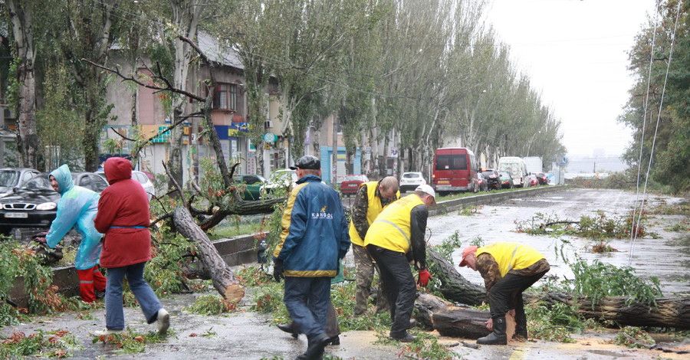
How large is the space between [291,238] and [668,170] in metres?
34.7

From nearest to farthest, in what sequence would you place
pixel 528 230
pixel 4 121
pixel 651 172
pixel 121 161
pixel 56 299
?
pixel 121 161, pixel 56 299, pixel 528 230, pixel 4 121, pixel 651 172

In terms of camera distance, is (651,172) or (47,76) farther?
(651,172)

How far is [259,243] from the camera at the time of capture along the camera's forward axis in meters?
13.1

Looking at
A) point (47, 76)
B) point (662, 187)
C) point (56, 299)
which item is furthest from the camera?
point (662, 187)

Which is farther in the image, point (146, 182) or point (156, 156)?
point (156, 156)

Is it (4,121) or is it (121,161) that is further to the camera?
(4,121)

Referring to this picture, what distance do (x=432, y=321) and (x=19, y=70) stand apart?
67.6ft

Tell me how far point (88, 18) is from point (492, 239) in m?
17.5

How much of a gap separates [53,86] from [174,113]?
18.2ft

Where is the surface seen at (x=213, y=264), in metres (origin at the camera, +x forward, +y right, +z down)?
(8.48, -1.53, 0.98)

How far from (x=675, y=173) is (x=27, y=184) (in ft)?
102

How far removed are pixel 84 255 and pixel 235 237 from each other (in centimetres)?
534

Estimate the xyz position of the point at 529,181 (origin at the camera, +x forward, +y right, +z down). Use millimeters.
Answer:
(67375, 17038, 106)

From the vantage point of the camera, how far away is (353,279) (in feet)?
31.7

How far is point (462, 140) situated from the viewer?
67938 mm

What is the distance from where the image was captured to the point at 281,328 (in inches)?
248

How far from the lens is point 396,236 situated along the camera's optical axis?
6.50m

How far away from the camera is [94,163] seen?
28672 millimetres

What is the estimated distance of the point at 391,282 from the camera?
6.85 meters

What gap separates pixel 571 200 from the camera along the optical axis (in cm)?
4228

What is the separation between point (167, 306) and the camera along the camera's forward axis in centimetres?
817

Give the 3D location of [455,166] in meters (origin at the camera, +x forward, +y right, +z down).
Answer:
(42.41, 6.40, -0.78)
